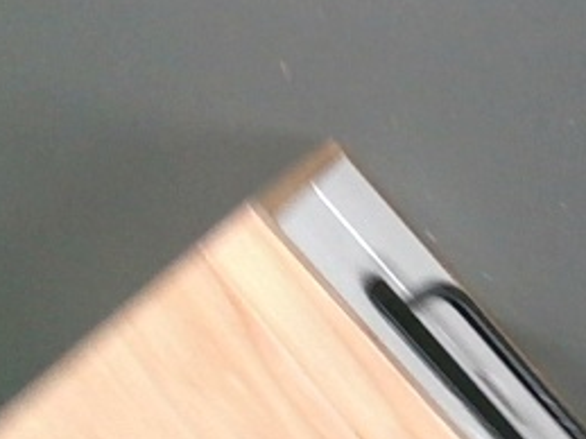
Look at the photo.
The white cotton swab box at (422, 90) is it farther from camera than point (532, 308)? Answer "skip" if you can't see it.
skip
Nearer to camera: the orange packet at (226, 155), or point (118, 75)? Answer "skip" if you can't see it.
skip
